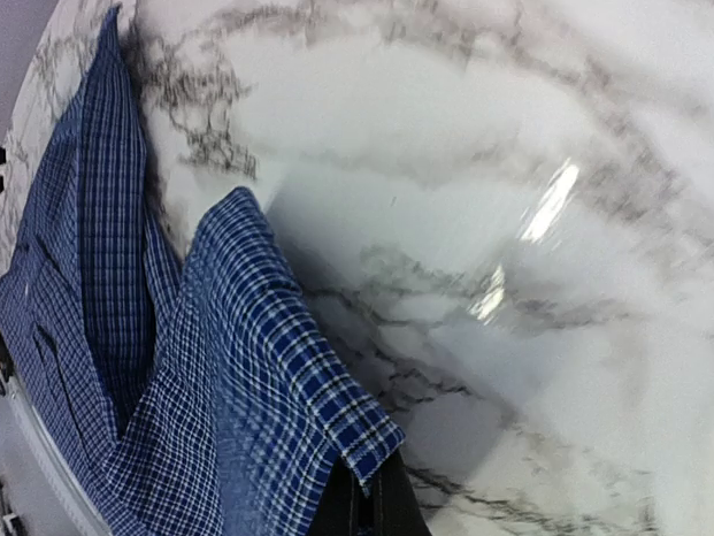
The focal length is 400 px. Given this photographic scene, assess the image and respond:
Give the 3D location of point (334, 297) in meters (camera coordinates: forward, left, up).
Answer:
(0.189, 0.011, -0.014)

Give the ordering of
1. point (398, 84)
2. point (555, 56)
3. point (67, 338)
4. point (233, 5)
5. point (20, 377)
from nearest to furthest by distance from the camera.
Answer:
1. point (555, 56)
2. point (398, 84)
3. point (233, 5)
4. point (67, 338)
5. point (20, 377)

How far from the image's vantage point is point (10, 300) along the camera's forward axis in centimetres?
35.1

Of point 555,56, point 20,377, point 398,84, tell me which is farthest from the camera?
point 20,377

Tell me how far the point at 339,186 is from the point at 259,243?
60 mm

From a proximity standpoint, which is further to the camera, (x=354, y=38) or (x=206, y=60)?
(x=206, y=60)

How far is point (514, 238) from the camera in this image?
0.155 meters

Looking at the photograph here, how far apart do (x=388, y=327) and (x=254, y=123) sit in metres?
0.133

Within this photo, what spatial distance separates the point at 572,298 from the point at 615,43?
4.62 inches

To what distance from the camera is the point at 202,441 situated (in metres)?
0.193

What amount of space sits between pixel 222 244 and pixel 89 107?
0.182 m

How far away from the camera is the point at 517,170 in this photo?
154 mm

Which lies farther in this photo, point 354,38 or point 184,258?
point 184,258

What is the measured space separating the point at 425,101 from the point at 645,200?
4.20 inches

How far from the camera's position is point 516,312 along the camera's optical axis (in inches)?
6.10

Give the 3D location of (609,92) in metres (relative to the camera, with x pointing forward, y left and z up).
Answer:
(0.135, -0.109, 0.075)

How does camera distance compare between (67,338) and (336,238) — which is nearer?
(336,238)

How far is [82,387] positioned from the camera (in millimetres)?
257

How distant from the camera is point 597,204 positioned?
140 millimetres

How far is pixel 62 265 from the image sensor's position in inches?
11.63

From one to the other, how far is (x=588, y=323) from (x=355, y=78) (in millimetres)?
157

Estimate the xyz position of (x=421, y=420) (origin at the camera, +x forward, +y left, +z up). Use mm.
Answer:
(172, -30, -70)

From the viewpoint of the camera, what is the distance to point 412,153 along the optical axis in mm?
173
